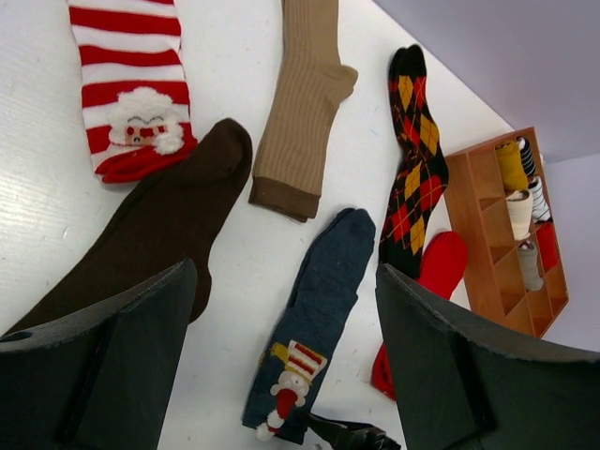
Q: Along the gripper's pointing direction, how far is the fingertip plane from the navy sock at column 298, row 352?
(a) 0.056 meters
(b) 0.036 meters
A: a
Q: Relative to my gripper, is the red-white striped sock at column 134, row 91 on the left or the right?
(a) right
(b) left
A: b
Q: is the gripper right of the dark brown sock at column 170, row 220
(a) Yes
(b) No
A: a
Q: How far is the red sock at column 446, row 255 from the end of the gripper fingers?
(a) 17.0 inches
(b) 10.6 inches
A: a
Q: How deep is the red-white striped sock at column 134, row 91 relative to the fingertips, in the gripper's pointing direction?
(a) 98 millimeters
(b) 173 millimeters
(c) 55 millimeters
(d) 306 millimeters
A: b
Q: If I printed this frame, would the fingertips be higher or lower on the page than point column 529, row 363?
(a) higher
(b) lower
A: a
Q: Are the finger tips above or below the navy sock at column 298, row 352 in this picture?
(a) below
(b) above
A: b
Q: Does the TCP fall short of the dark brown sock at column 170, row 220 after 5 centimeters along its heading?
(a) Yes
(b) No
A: a
